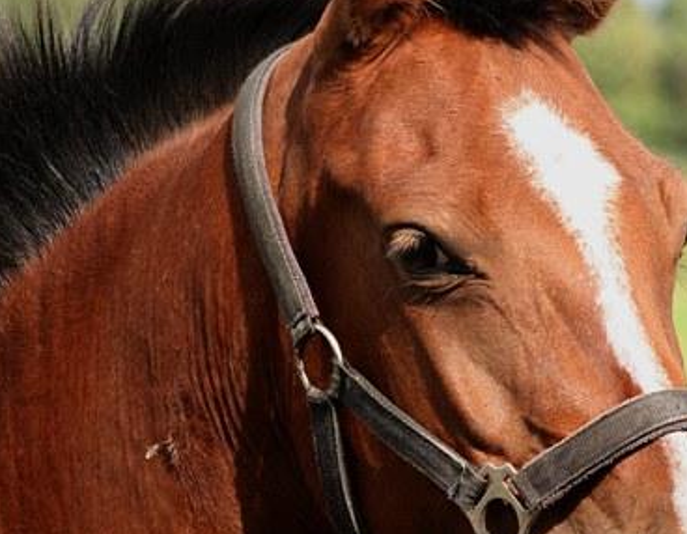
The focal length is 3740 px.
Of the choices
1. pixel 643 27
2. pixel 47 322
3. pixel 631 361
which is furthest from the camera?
pixel 643 27

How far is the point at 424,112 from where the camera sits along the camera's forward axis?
473 centimetres

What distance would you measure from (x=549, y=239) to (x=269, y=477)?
76cm

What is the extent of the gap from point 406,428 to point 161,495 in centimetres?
58

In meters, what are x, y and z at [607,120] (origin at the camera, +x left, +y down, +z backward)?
(-0.34, -0.19, -4.78)

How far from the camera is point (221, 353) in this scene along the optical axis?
5.08 meters

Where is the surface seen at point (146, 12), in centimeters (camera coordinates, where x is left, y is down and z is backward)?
(30, -39, -578)

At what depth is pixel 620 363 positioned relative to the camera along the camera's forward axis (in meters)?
4.41

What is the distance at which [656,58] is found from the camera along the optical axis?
75183 mm

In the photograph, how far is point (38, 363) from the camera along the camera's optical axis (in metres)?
5.32

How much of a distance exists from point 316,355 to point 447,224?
353 millimetres

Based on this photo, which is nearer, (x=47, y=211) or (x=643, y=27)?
(x=47, y=211)

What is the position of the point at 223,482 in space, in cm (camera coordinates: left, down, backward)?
(16, 29, -507)

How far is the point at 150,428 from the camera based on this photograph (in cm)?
512

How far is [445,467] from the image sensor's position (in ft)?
14.9

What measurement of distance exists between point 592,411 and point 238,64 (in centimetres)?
144

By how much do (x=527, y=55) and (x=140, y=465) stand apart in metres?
0.79

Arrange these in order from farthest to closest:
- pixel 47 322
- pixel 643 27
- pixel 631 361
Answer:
pixel 643 27
pixel 47 322
pixel 631 361

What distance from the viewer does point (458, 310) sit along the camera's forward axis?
14.9ft

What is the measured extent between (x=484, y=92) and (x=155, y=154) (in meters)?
0.89

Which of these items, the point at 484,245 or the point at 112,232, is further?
the point at 112,232

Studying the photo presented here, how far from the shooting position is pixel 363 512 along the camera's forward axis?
4819mm
